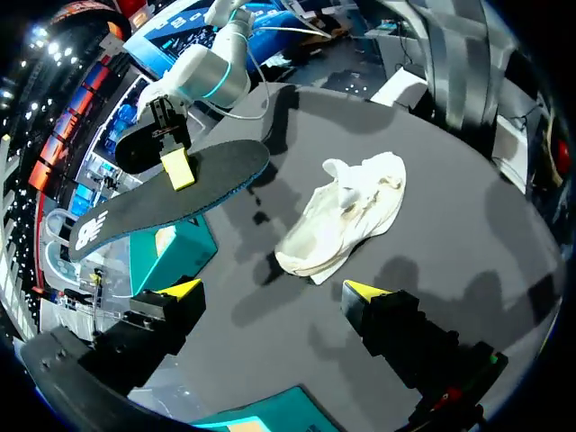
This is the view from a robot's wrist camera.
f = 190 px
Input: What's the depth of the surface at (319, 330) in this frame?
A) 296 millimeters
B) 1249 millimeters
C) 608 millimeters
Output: A
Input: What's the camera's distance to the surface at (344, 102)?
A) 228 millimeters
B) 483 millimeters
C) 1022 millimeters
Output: B
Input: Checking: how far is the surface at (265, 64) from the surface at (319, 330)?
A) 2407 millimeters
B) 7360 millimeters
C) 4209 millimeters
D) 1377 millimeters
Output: C
